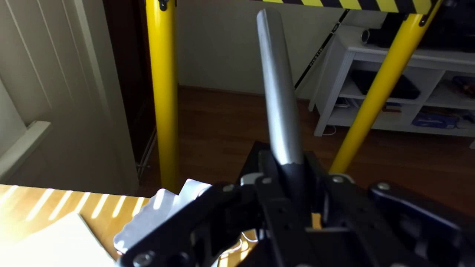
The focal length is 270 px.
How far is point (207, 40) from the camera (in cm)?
185.1
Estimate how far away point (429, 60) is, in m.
1.470
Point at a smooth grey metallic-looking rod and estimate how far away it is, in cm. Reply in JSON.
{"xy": [281, 101], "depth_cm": 15.9}
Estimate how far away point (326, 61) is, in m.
1.748
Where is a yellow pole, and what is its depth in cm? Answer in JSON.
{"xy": [411, 32], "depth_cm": 72.0}
